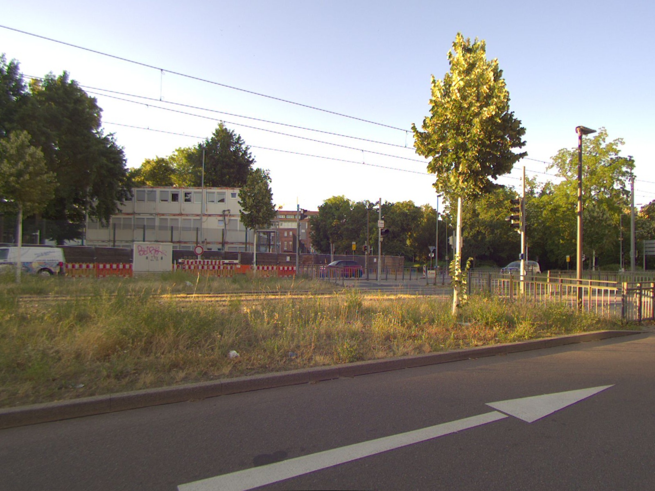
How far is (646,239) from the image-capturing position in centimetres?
7212

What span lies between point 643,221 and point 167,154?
7773cm

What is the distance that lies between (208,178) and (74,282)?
39.1 metres

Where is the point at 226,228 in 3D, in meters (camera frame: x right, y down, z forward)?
(-10.67, -1.78, 42.87)

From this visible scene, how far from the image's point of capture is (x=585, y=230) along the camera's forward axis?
34608 mm

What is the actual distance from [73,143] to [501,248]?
57.4 metres

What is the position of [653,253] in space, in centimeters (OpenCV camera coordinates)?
(5243, 132, 6435)

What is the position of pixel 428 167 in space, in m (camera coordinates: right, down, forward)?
(2.40, -1.78, 9.57)

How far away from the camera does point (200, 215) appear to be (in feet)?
140

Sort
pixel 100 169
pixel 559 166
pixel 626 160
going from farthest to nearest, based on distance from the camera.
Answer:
pixel 559 166
pixel 626 160
pixel 100 169

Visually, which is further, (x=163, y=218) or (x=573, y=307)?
(x=163, y=218)

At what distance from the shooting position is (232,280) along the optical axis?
1881cm

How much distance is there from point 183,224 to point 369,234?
28499 mm

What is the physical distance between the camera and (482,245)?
204 ft

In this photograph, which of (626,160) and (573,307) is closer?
(573,307)

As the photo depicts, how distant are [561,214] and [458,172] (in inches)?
2490

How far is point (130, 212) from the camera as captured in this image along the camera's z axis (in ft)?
140

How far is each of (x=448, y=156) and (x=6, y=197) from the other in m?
17.6

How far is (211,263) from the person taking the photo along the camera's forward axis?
101 ft

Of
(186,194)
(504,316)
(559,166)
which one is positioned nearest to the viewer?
(504,316)

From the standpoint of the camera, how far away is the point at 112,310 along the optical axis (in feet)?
20.9

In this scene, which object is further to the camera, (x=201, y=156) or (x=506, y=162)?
(x=201, y=156)

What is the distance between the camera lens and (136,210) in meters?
42.7
